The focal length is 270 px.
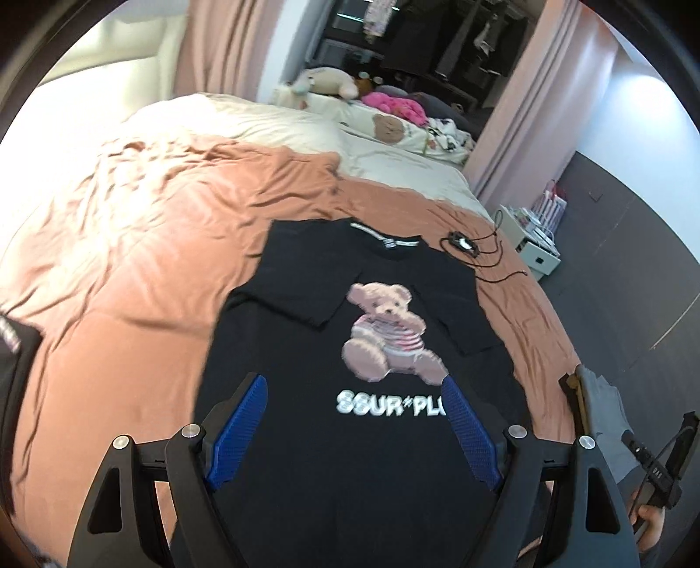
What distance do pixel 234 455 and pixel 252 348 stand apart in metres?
0.300

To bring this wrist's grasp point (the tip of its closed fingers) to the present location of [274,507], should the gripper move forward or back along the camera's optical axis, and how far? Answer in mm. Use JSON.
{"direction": "forward", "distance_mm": 93}

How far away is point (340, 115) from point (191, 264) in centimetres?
131.6

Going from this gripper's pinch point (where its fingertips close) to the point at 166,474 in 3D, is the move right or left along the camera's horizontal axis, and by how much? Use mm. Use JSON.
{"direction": "left", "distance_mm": 56}

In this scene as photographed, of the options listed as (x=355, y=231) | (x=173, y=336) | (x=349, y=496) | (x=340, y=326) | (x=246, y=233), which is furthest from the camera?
(x=355, y=231)

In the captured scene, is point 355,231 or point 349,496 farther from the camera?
point 355,231

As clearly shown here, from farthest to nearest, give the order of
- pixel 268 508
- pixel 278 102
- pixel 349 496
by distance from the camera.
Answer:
pixel 278 102 > pixel 349 496 > pixel 268 508

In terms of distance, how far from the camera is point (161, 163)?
1.812 feet

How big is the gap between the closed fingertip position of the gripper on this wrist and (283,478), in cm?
21.3

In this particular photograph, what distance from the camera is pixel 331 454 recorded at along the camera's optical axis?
0.291 metres

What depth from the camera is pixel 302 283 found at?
46.9 centimetres

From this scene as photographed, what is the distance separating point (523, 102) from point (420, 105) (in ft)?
2.140

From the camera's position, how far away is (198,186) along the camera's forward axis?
0.552m

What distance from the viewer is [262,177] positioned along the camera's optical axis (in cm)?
65.6

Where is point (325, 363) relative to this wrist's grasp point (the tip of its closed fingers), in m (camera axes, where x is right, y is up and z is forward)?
(-0.039, -0.049, 0.252)

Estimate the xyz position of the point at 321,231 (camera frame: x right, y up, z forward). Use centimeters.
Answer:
(-6.8, 15.7, 57.0)

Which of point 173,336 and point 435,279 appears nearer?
point 173,336

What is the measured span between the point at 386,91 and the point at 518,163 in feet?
3.181

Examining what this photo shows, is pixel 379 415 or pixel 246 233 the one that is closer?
pixel 379 415

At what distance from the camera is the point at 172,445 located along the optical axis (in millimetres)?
62

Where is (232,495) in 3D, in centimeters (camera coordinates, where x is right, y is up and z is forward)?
(-12.8, -20.2, 21.5)

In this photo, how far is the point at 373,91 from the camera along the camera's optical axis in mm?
1432

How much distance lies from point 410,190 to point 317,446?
2.889ft

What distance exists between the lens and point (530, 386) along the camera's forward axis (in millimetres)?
487

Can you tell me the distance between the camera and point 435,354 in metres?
0.463

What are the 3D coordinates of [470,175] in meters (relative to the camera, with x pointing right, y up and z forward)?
(0.708, 0.775, 1.402)

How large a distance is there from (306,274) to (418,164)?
105.2cm
